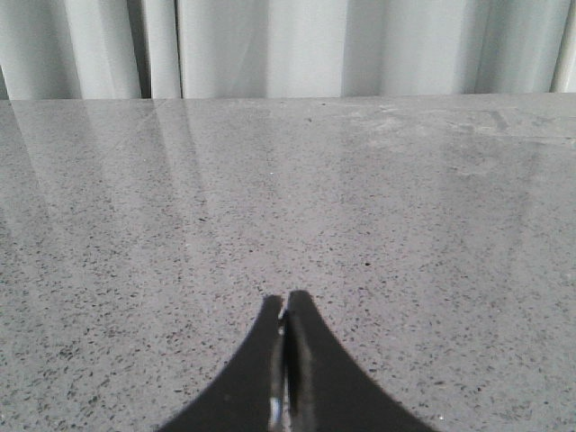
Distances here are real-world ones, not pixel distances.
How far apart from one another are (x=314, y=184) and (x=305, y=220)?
0.207ft

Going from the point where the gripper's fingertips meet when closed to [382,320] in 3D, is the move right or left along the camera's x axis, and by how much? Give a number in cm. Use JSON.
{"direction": "right", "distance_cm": 4.7}

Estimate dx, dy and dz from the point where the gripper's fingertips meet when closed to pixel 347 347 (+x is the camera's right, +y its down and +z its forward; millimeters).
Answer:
(27, 36, 97)

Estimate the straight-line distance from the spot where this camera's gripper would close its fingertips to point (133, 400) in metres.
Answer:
0.111

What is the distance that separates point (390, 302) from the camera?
9.48 inches

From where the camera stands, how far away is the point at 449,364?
20.3 centimetres

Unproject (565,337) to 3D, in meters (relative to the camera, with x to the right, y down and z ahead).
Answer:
(0.136, 0.064, 0.217)

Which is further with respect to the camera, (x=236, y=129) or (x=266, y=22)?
(x=266, y=22)

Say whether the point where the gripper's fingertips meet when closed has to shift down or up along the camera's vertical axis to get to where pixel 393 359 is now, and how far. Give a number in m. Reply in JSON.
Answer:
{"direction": "down", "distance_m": 0.039}

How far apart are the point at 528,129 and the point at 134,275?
17.45 inches

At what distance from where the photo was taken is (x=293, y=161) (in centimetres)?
42.5

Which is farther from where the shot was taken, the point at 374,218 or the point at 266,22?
the point at 266,22

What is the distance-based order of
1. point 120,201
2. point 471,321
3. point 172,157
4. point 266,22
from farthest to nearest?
point 266,22
point 172,157
point 120,201
point 471,321

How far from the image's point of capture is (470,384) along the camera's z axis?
0.193m

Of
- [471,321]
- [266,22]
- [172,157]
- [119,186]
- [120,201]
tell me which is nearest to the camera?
[471,321]

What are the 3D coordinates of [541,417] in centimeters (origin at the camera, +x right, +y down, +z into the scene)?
(10.3, 8.5, 17.8)

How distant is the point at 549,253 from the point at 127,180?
0.329 metres

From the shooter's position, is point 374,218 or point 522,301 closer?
point 522,301

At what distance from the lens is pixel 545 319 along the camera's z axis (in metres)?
0.227

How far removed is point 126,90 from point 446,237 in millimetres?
521

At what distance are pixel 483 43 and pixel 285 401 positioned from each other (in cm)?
67.1

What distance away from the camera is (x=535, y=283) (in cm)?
25.4

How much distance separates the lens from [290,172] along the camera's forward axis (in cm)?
40.3

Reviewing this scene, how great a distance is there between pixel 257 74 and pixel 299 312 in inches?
23.23

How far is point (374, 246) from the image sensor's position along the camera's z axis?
0.291m

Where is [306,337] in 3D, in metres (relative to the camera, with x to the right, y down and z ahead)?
(0.004, 0.026, 0.089)

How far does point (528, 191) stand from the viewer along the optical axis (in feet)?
1.172
